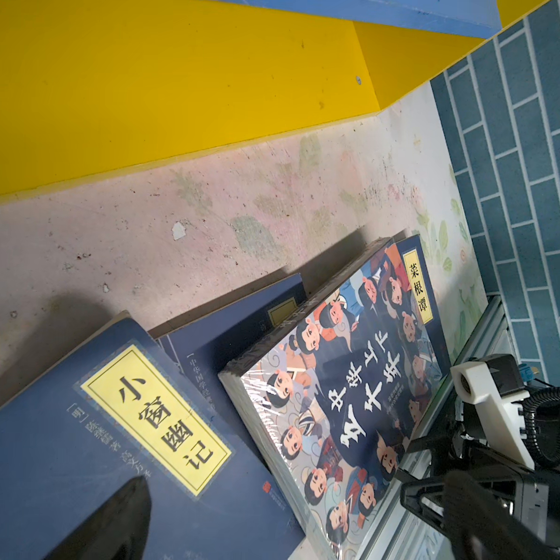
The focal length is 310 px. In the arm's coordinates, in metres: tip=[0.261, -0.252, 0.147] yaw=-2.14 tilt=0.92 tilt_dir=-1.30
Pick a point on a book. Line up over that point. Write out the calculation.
Book: at (333, 386)
Going straight down, the gripper lands at: (157, 431)
Error right in the image ≈ 0.130 m
Error up in the image ≈ 0.018 m
Image right, in the arm's axes = (cos(yaw), sin(yaw)) = (cos(-2.14), sin(-2.14)) = (-0.539, -0.842)
Image up, in the arm's axes = (-sin(yaw), cos(yaw)) = (0.842, -0.539)
Move = error right · image right + error up · image up = 0.130 · (-0.539, -0.842) + 0.018 · (0.842, -0.539) = (-0.055, -0.119) m
New position = tip + move = (0.261, -0.252) + (-0.055, -0.119) = (0.206, -0.371) m
Distance to move = √((-0.055)² + (-0.119)²) = 0.131 m
Lined up before the move (within 0.02 m)? 0.131 ≥ 0.02, so no
